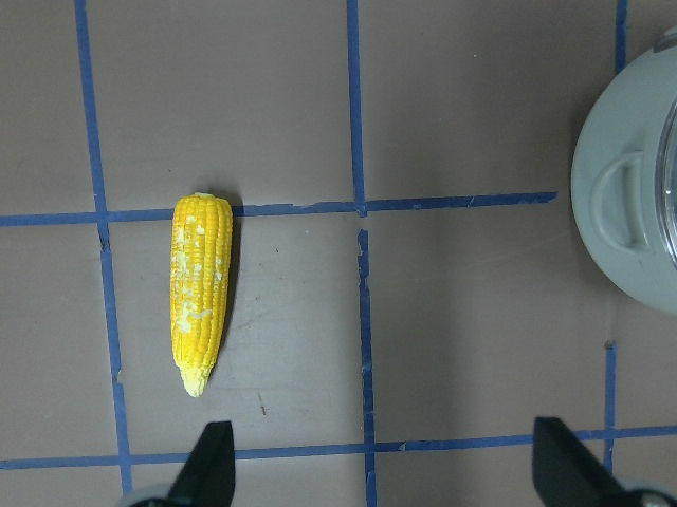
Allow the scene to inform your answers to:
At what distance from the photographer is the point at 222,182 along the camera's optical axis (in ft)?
1.475

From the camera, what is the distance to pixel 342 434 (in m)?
0.480

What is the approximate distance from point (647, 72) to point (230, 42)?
0.339 m

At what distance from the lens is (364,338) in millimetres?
470

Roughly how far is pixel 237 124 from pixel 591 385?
16.58 inches

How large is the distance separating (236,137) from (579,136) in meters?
0.314

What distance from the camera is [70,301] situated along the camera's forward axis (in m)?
0.459

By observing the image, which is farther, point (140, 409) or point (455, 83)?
point (140, 409)

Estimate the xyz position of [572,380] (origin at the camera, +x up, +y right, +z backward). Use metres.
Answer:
(-0.123, 0.226, -0.479)

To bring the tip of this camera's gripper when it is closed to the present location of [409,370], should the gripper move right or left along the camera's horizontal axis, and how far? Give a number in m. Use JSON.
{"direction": "right", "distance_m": 0.054}

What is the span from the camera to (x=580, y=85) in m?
0.446

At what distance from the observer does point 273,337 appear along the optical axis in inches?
18.43

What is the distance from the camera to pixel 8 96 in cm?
43.5

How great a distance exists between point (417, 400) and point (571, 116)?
304mm

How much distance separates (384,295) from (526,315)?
0.138 meters

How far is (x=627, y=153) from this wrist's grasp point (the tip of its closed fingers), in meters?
0.297

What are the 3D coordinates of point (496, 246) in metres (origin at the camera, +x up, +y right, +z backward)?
(0.008, 0.146, -0.462)

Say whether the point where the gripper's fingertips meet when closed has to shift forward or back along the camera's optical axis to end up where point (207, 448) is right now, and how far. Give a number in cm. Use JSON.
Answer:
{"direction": "back", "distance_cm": 3.3}

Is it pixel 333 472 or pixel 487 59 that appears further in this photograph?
pixel 333 472

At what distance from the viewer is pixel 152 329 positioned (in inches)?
18.30

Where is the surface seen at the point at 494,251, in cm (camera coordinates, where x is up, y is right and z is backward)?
(0.3, 14.4, -46.3)

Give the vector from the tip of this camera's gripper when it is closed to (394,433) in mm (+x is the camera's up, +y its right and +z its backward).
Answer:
(-118, 39, -321)

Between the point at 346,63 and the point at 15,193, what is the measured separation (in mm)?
323

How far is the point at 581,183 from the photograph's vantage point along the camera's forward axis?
0.416 meters

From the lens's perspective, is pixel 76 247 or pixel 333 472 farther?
pixel 333 472
